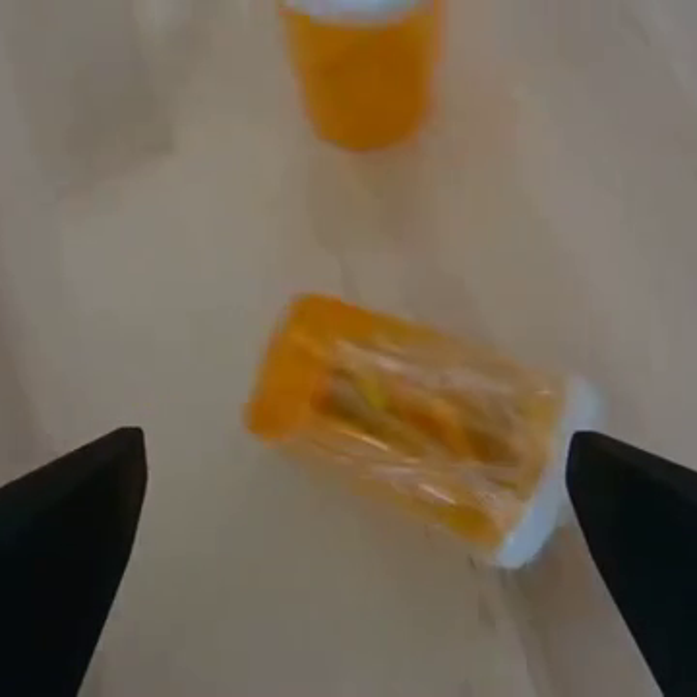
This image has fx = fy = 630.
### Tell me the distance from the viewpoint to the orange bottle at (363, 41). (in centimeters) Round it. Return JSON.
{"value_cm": 13}

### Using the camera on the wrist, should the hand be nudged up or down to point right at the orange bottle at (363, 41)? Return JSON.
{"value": "up"}

